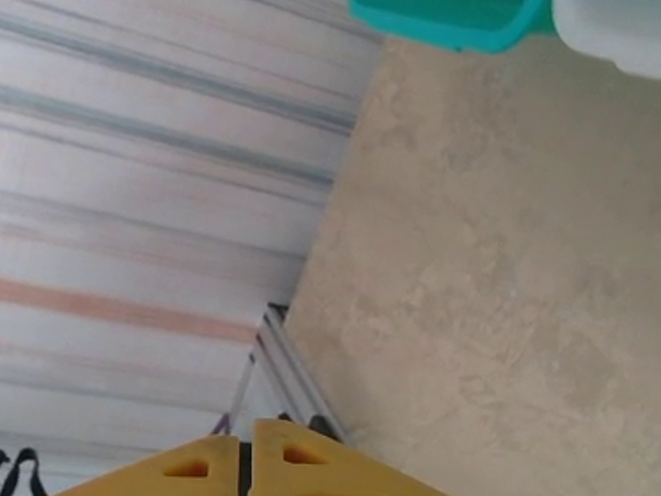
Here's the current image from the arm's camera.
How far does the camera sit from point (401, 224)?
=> Roughly 66.1 cm.
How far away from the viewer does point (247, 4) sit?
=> 75.9 cm or so.
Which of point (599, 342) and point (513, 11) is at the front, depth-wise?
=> It's point (599, 342).
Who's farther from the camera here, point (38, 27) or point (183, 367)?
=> Point (183, 367) lies farther out.
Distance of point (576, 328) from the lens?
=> About 45.7 cm.
